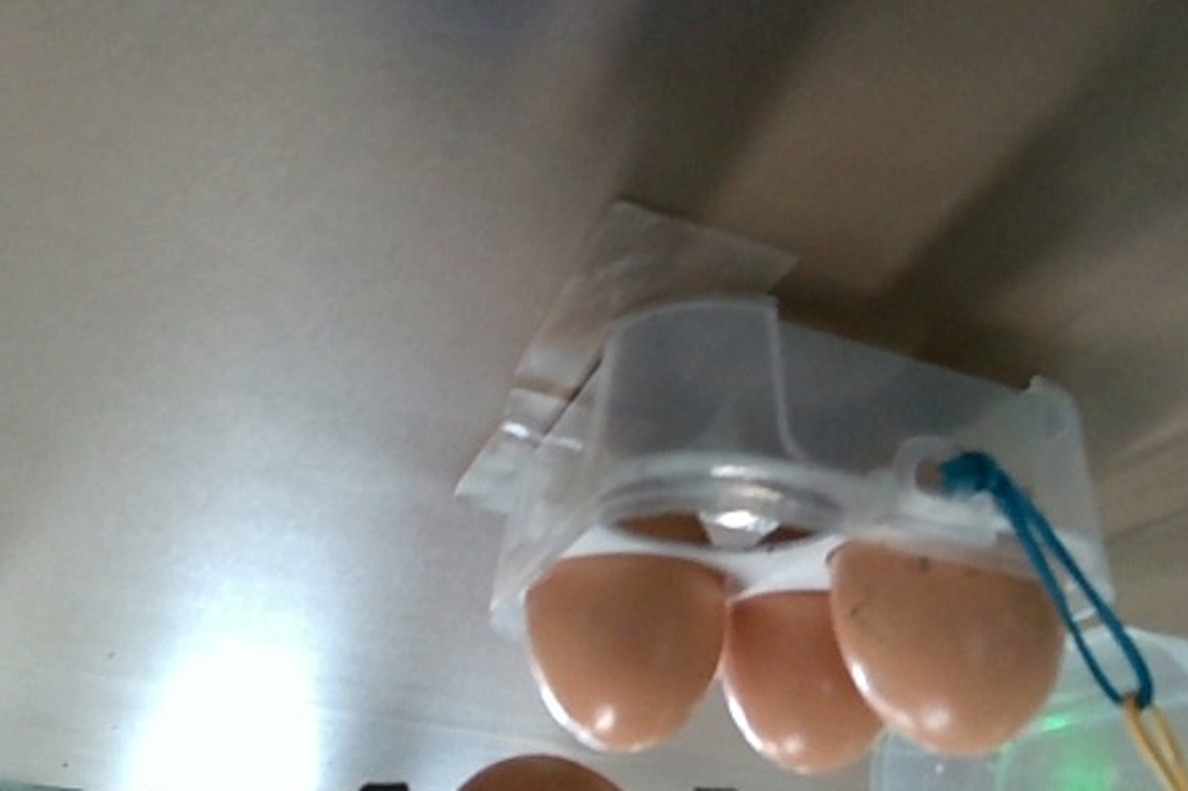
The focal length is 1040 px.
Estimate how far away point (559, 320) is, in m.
0.19
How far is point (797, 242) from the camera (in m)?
0.16
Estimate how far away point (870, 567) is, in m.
0.18
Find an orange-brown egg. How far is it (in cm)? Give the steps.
Pixel: (797, 709)
Edges: (755, 597), (827, 770)
Size in the image = √((827 - 755)² + (770 - 597)²) = 187 px
Actual size ≈ 4.0 cm
Depth = focal length × actual size / size in the image = 1040 × 4.0 / 187 = 22.2 cm
